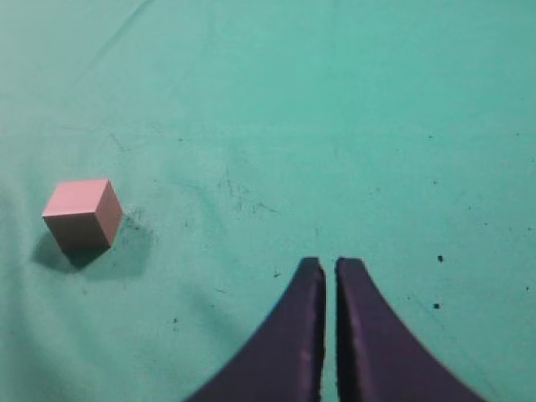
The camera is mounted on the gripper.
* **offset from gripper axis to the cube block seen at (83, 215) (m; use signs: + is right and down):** [-0.138, 0.082]
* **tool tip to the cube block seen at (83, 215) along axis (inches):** 6.2
